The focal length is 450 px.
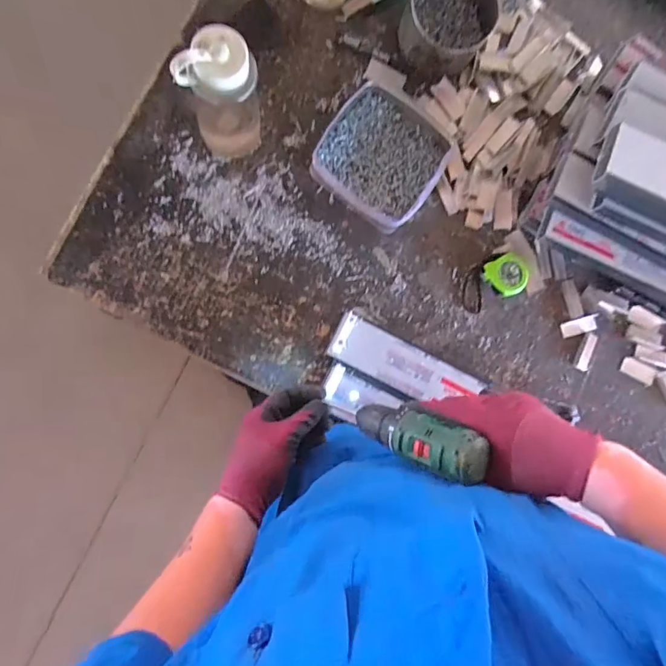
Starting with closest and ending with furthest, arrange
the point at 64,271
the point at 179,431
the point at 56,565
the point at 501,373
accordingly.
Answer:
the point at 64,271 → the point at 501,373 → the point at 56,565 → the point at 179,431

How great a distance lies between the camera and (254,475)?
52.5cm

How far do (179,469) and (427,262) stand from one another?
0.956m

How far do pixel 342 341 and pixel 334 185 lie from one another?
0.804 feet

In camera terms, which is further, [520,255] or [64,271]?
[520,255]

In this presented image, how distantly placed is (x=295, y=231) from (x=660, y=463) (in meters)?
0.756

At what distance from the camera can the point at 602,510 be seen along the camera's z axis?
390 millimetres

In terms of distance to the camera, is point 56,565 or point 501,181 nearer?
point 501,181

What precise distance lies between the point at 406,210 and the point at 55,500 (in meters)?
1.012

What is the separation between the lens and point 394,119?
2.481ft

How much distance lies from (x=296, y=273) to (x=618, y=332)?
57.4 centimetres

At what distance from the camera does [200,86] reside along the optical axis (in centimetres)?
57.1

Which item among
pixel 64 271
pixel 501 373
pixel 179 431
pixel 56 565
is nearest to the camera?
pixel 64 271

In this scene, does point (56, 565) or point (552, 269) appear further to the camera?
point (56, 565)

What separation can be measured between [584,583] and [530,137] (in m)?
0.709

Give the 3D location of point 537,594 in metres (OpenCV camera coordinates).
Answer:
(0.123, 0.157, 0.274)

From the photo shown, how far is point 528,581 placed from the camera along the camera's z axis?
284mm

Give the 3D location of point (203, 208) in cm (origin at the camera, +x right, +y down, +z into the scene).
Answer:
(-20.8, -20.0, 72.8)

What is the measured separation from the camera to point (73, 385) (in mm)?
1097

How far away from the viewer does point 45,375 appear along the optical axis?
1.024 metres

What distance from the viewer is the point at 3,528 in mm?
934

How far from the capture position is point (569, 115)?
31.81 inches

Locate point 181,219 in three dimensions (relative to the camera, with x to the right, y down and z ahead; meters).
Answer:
(-0.242, -0.182, 0.727)
